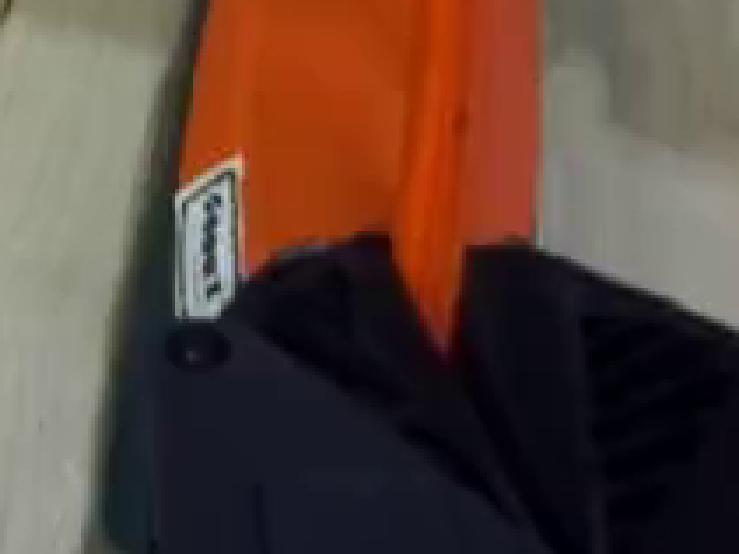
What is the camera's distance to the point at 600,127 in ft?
1.21

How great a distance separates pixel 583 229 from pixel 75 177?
131 mm

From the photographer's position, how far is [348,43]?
0.747 ft

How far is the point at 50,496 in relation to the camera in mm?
256

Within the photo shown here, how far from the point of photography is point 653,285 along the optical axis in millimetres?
339

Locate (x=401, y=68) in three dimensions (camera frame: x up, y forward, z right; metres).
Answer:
(0.035, 0.219, 0.005)

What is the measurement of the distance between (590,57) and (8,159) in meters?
0.18

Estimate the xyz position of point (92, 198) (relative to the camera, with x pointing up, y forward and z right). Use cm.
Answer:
(1.9, 30.0, -6.6)

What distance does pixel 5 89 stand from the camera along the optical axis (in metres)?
0.31

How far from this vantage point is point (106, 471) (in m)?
0.26

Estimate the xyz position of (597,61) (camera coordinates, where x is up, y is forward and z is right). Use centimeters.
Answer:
(6.3, 38.3, 6.4)

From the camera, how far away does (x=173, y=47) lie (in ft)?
1.10

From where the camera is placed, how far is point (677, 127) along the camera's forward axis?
0.38 metres

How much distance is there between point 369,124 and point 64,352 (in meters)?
0.10

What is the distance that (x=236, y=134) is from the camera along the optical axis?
0.24m

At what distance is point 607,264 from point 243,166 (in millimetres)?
132
